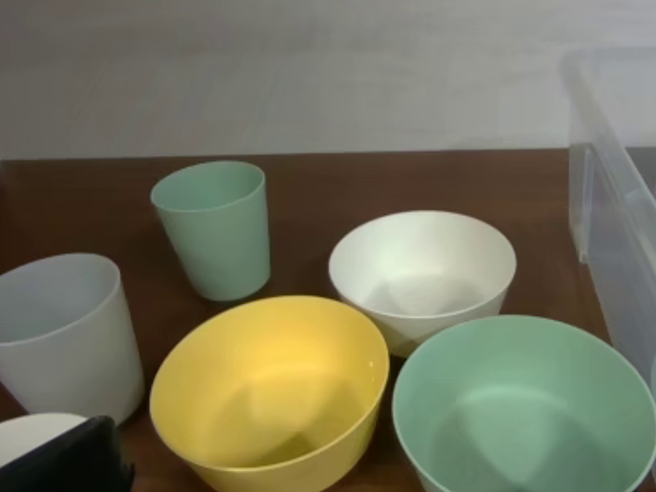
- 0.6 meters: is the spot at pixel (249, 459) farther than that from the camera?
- Nope
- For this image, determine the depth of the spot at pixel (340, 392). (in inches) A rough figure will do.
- The depth is 12 inches.
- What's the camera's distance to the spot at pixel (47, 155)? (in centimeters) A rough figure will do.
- The spot at pixel (47, 155) sits about 72 centimeters away.
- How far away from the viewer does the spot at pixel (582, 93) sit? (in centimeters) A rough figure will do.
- 36 centimeters.
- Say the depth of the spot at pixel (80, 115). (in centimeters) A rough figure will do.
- Estimated at 68 centimeters.
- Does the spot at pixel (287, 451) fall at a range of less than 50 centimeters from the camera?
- Yep
